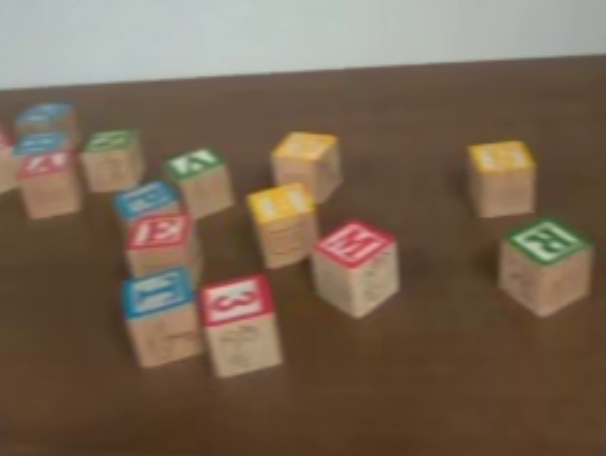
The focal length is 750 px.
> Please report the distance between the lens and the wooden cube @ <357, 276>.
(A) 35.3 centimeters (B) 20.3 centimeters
A
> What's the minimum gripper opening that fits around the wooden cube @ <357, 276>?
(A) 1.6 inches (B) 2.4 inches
A
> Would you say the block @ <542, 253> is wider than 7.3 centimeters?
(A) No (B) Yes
A
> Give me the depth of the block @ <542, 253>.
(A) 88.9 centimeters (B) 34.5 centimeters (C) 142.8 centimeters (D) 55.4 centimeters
B
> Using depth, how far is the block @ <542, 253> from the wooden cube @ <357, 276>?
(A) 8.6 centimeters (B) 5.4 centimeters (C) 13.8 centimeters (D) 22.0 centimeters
A
